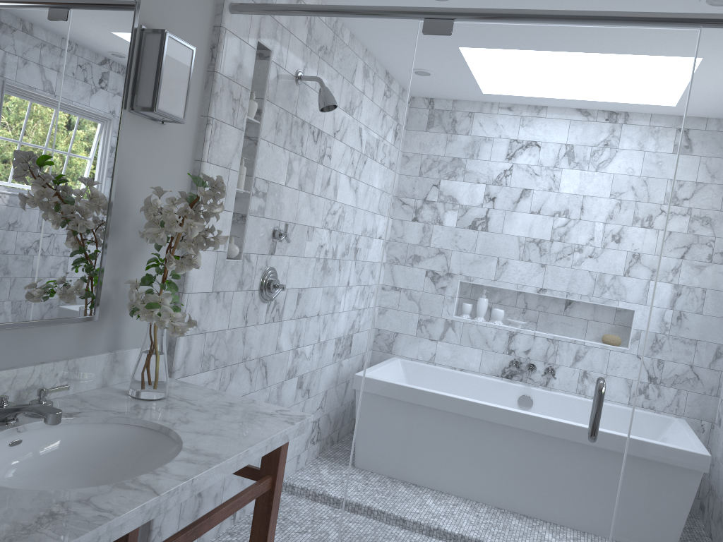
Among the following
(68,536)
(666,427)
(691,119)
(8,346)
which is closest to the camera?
(68,536)

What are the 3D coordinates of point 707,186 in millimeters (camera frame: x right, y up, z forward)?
(3395, 827, 6137)

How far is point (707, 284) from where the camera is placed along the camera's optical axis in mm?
5786

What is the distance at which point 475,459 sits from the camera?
481 cm

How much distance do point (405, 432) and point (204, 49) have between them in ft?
11.9

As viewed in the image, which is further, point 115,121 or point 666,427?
point 666,427

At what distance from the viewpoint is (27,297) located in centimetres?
165

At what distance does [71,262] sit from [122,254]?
0.24m

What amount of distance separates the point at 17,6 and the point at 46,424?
3.40 ft

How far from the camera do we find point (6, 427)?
1.54 m

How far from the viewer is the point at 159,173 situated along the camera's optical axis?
2.11 m

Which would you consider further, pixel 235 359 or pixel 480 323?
pixel 480 323

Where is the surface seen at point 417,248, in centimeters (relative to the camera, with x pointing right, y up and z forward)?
(58, 24, 651)

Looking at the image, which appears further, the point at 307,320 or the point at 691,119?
the point at 691,119

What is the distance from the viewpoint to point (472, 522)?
174 inches

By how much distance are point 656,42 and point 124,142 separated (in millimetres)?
5435

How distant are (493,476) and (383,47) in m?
4.46

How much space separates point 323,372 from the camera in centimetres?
548

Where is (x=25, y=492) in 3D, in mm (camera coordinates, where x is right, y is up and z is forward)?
(-654, -431, 1220)

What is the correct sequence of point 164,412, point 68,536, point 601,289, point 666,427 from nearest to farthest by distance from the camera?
point 68,536 → point 164,412 → point 666,427 → point 601,289

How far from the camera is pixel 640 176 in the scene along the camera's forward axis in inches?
248

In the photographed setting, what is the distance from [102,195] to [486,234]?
496cm

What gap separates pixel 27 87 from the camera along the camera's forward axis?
61.0 inches
